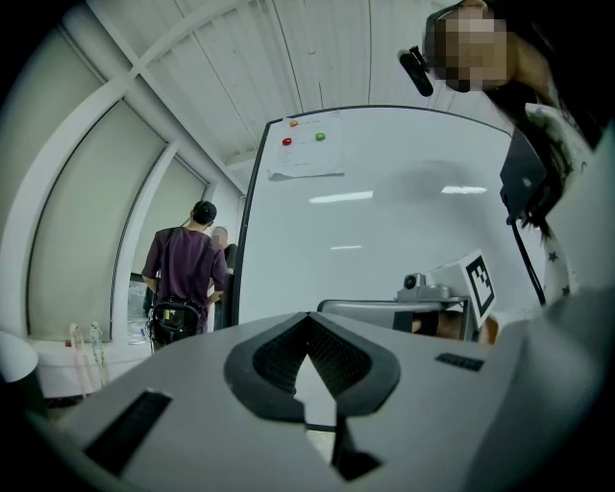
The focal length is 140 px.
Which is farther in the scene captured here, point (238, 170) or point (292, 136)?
point (238, 170)

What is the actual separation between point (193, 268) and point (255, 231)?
63.8 cm

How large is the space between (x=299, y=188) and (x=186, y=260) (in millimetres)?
750

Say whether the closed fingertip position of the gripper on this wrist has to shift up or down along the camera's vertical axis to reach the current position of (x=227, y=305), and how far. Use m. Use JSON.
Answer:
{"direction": "down", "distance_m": 0.070}

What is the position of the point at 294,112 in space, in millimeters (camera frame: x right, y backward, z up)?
(-143, -1268, 1450)

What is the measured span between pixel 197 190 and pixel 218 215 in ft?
1.559

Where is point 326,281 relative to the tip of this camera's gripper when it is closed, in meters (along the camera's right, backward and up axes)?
(0.025, -0.141, -0.011)

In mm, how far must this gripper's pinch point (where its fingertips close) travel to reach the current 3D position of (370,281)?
158

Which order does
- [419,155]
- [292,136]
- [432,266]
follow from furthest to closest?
[292,136]
[419,155]
[432,266]

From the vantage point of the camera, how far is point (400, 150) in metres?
0.279

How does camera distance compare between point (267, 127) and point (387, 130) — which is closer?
point (387, 130)

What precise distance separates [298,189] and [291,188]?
1.7cm

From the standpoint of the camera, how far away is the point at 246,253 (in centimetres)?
30.0

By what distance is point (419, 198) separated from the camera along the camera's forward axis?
0.242m

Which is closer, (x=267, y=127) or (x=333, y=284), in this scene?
(x=333, y=284)

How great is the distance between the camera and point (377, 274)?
0.232 m

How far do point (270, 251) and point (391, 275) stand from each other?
23.2 centimetres

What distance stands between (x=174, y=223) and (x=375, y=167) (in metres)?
2.052

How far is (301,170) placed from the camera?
13.00 inches

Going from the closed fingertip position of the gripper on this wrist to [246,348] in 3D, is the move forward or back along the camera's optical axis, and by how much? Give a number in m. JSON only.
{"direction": "back", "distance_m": 0.054}

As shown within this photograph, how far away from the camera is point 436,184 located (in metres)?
0.237

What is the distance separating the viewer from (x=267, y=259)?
286 mm

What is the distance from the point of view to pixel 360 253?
0.816 ft

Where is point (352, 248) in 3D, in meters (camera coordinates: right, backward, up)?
(0.080, -0.254, -0.007)

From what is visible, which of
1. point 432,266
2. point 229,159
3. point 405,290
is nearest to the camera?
point 405,290

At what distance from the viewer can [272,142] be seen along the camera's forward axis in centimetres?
39.0

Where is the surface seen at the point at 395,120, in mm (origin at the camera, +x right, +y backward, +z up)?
(255, -306, 361)
